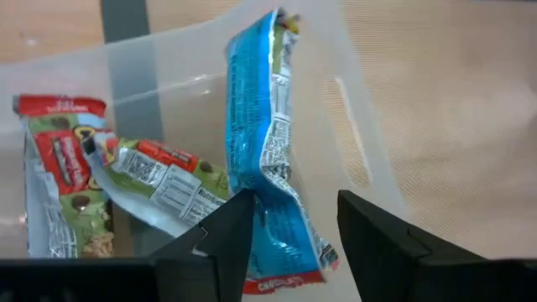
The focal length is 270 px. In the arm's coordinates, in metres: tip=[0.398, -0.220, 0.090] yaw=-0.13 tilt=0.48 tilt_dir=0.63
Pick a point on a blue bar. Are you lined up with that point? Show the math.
Blue bar: pixel (261, 159)
Going straight down, the gripper lands at: (295, 200)
Offset right in the image ≈ -0.016 m
Offset up in the image ≈ 0.017 m
Image right, in the arm's axes = (cos(yaw), sin(yaw)) = (cos(-0.13), sin(-0.13)) = (0.992, -0.130)
Image up, in the arm's axes = (-sin(yaw), cos(yaw)) = (0.130, 0.992)
Move = offset right · image right + offset up · image up = -0.016 · (0.992, -0.130) + 0.017 · (0.130, 0.992) = (-0.014, 0.019) m
Target = tip + move = (0.398, -0.220) + (-0.014, 0.019) = (0.384, -0.201) m
Distance to move = √((-0.014)² + 0.019²) = 0.024 m
Lined up (within 0.02 m)? 0.024 ≥ 0.02, so no
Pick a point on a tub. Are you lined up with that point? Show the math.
Tub: pixel (336, 109)
Going straight down, the gripper lands at: (295, 200)
Offset right in the image ≈ 0.073 m
Offset up in the image ≈ 0.050 m
Image right, in the arm's axes = (cos(yaw), sin(yaw)) = (cos(-0.13), sin(-0.13)) = (0.992, -0.130)
Image up, in the arm's axes = (-sin(yaw), cos(yaw)) = (0.130, 0.992)
Move = offset right · image right + offset up · image up = 0.073 · (0.992, -0.130) + 0.050 · (0.130, 0.992) = (0.079, 0.040) m
Target = tip + move = (0.398, -0.220) + (0.079, 0.040) = (0.477, -0.180) m
Distance to move = √(0.079² + 0.040²) = 0.089 m
Lined up (within 0.02 m)? 0.089 ≥ 0.02, so no
